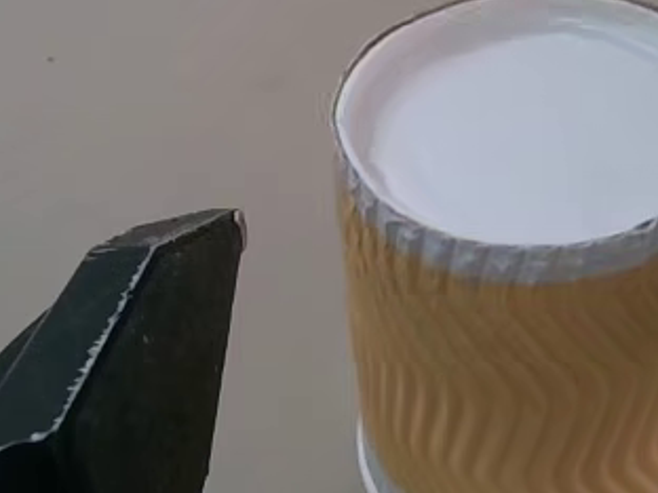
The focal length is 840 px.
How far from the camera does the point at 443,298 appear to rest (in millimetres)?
97

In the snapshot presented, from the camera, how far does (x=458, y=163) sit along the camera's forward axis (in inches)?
3.67

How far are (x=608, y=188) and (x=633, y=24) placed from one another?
0.126 feet

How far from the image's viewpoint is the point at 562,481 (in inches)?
3.91

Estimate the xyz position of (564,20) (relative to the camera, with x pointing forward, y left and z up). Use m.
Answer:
(0.119, -0.035, 0.034)

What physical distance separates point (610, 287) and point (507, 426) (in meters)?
0.02

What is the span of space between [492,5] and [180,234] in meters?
0.05

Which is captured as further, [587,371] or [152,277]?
[587,371]

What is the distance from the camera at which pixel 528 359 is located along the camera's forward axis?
0.10 metres

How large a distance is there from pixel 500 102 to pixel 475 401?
37mm

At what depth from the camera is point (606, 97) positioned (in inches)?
3.83

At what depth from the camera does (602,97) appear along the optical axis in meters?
0.10

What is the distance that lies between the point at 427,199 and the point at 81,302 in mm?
37

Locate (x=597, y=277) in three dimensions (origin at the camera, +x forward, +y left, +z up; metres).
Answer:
(0.083, -0.028, -0.003)

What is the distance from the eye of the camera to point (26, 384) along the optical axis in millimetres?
65

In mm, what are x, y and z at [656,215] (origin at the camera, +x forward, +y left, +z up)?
(81, -33, 3)

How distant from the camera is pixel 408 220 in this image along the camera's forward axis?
0.09m

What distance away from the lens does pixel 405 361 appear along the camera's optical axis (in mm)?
107

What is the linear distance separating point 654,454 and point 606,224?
3.5 cm
